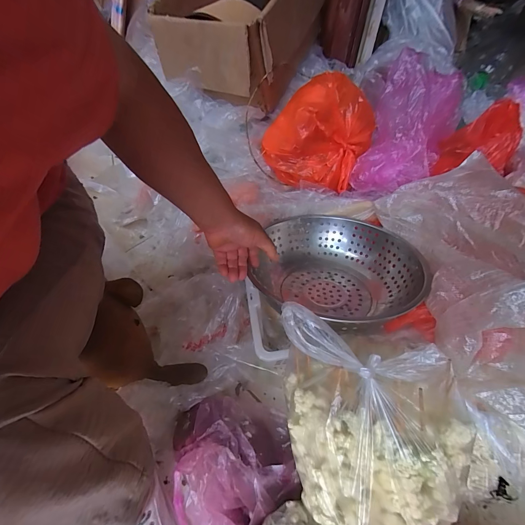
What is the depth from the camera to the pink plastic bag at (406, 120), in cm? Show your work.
Edges: (404, 47), (404, 184)
Actual size across the view ≈ 31.8 cm
Apparent size = 184 - 47 = 137 px
Focal length ≈ 280 px
Distance from the camera = focal length * actual size / apparent size = 280 * 31.8 / 137 = 65.0 cm
